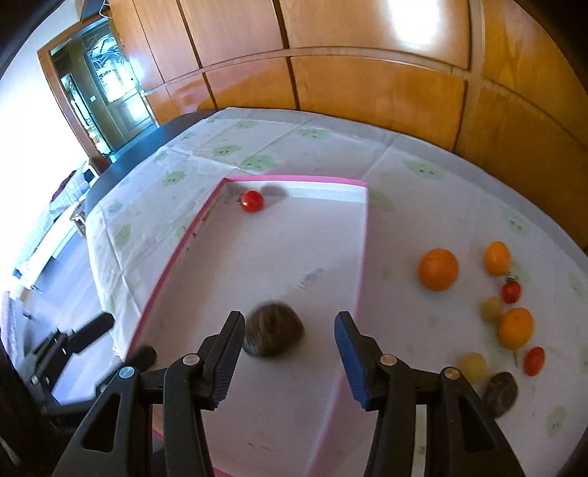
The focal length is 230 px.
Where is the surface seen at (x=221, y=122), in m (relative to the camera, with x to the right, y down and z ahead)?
(-0.182, -0.356, 0.505)

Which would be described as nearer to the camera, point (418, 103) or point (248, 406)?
point (248, 406)

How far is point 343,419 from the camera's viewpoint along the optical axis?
0.449 feet

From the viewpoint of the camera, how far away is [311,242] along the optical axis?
229 millimetres

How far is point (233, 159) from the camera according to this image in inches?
14.18

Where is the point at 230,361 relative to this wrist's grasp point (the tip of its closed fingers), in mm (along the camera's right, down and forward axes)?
(-25, 6, -46)

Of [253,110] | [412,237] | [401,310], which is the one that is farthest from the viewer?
[253,110]

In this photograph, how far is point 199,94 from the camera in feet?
2.06

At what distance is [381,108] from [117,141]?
4236 millimetres

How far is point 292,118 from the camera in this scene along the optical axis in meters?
0.42

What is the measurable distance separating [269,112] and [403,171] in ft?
1.22

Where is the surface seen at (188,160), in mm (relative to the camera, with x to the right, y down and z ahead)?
(-212, -202, 409)

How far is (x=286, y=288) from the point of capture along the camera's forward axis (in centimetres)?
20.5

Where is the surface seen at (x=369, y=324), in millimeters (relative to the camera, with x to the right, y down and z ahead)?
(67, 58, 177)

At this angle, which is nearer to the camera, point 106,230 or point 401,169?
point 401,169

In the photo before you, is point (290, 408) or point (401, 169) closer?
point (290, 408)

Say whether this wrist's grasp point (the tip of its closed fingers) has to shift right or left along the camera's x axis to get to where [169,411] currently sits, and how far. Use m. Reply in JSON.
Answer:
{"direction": "left", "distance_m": 0.034}

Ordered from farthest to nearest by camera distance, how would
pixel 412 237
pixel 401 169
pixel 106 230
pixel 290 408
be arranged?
pixel 106 230, pixel 401 169, pixel 412 237, pixel 290 408

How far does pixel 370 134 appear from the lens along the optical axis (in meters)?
0.34

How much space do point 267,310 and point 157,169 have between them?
0.46 metres

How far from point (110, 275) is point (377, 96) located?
554mm

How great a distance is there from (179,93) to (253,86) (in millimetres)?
479

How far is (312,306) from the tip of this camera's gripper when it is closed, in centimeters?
6.5

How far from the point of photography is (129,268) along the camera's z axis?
26.4cm

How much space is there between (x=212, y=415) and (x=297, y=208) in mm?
232

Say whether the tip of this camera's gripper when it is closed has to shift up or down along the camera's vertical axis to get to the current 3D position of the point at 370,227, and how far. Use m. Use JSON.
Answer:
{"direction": "up", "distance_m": 0.067}

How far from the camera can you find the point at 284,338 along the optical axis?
6.19 inches
